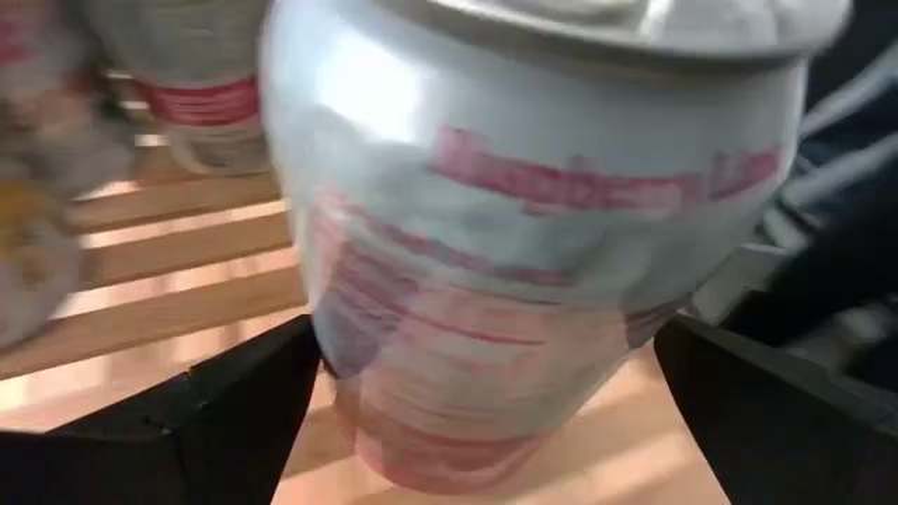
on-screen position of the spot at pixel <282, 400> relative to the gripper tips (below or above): below
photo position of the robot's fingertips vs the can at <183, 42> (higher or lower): lower
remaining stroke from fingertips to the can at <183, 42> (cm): 5.2
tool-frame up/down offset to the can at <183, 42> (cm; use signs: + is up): +7.0
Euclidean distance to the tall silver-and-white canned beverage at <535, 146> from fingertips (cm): 7.1
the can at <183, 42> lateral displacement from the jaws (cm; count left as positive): +9.1
